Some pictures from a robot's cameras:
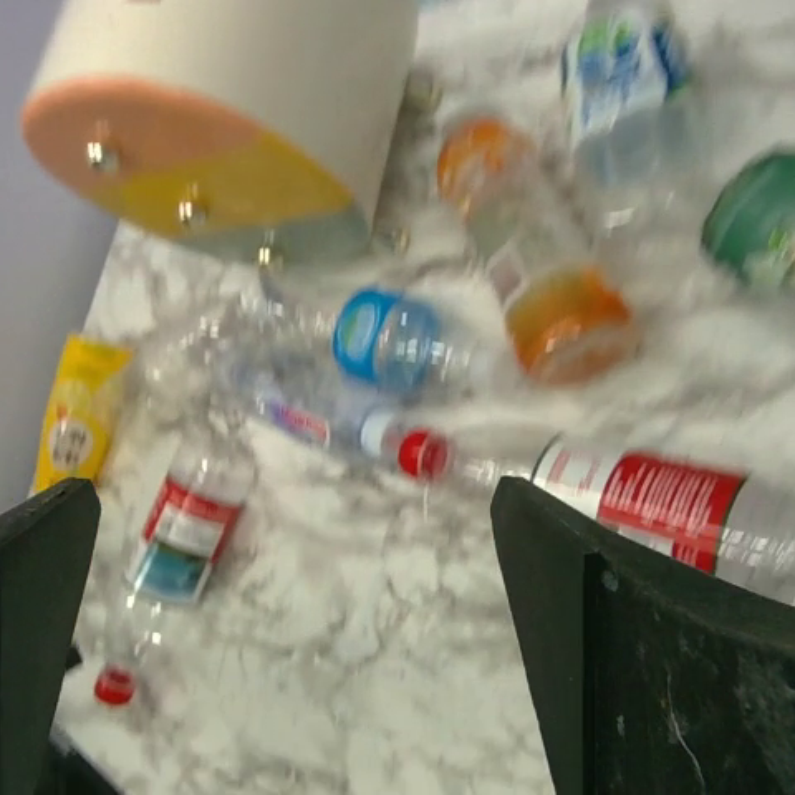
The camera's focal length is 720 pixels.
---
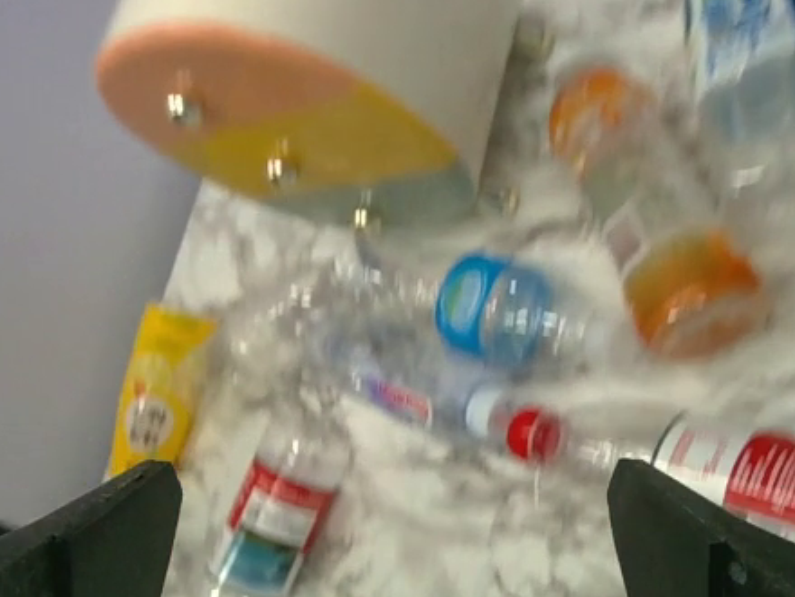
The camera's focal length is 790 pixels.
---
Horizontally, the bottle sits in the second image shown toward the right.
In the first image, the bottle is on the right.
